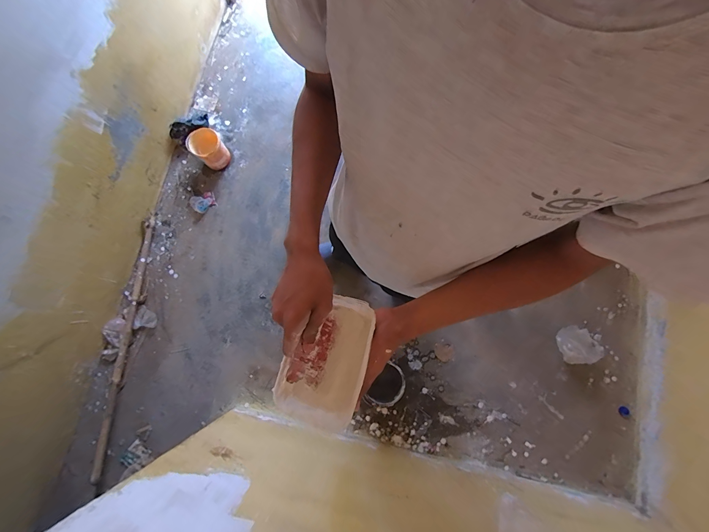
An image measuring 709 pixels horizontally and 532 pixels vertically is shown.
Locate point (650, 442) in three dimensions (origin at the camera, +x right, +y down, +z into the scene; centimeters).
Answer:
(117.9, 70.2, 119.1)

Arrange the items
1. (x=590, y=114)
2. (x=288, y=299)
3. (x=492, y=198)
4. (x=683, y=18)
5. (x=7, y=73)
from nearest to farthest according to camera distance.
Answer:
(x=683, y=18), (x=590, y=114), (x=492, y=198), (x=288, y=299), (x=7, y=73)

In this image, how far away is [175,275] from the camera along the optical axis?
1481mm

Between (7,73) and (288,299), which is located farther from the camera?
(7,73)

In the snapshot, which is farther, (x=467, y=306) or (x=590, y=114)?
(x=467, y=306)

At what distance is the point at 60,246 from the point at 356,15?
4.737 feet

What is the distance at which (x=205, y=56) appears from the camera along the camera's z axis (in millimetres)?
1687

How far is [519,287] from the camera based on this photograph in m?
0.392

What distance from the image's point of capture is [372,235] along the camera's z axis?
469 millimetres

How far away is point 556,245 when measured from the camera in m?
0.368

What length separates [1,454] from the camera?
1050 millimetres

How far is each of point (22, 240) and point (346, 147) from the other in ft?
4.293

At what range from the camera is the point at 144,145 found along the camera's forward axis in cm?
141.2

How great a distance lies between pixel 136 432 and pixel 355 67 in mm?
1709

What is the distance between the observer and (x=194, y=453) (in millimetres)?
975

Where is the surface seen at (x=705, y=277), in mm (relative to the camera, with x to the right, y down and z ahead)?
(296, 9, 252)

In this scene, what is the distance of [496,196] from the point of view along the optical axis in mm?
260

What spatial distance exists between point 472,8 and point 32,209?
4.696ft

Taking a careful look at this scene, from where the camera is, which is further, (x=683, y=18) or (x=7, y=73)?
(x=7, y=73)

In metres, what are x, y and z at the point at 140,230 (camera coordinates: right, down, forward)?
(-1.051, -0.173, 1.466)

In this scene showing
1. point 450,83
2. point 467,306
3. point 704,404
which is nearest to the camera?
point 450,83

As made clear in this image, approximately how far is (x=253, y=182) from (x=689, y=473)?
2062 mm

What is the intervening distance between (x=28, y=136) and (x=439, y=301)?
1285 mm
